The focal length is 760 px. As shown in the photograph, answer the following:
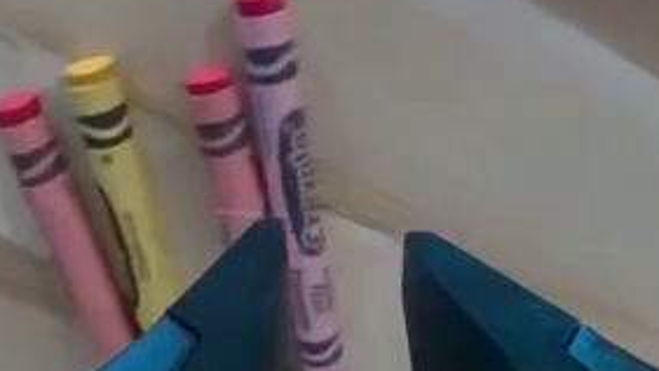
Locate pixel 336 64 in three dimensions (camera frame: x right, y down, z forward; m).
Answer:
(0.001, -0.021, 0.133)

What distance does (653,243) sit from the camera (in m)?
0.157

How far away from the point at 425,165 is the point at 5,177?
78mm

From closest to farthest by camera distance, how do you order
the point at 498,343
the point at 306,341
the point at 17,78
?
the point at 498,343 < the point at 17,78 < the point at 306,341

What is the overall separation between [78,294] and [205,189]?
3.3cm

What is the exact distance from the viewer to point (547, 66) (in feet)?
0.450

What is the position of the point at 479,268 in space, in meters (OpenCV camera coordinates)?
(0.018, 0.010, 0.094)

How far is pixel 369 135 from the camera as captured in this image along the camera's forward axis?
5.52 inches

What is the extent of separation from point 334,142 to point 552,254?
0.051 meters

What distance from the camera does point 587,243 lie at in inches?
6.11

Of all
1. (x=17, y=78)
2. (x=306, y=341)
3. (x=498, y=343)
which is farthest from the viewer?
(x=306, y=341)

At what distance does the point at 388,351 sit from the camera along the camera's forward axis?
6.44 inches

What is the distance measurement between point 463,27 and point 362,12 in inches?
0.71

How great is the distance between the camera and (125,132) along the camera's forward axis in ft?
0.429

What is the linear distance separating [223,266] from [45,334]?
0.081 meters

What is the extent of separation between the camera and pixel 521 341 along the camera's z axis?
7.5 centimetres

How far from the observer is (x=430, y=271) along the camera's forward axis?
93mm

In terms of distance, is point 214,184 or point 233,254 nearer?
point 233,254

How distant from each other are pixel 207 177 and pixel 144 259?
0.063 ft

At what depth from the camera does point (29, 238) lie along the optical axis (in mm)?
144

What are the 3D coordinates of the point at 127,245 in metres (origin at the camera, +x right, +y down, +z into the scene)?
(-0.037, 0.011, 0.139)

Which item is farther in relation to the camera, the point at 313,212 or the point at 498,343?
the point at 313,212
